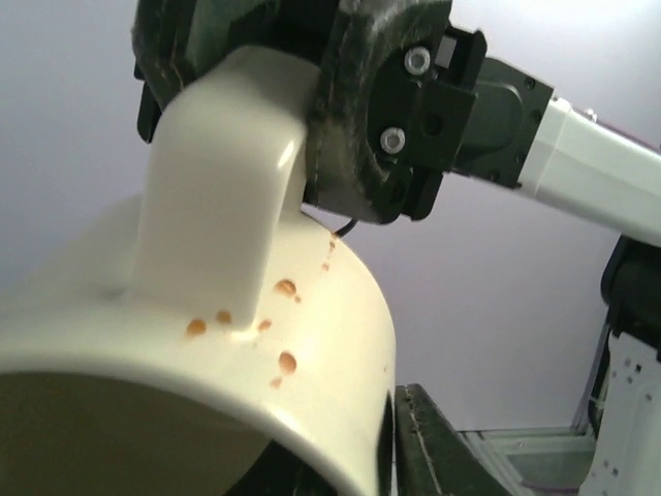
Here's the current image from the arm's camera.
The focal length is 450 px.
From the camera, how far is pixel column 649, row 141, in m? About 0.659 m.
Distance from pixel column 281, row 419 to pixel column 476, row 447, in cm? 76.0 cm or so.
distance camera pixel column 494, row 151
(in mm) Around 219 mm.
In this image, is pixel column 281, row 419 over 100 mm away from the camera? No.
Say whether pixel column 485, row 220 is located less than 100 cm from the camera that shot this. Yes.
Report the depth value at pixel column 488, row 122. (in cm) Roughly 20.9 cm from the viewpoint.
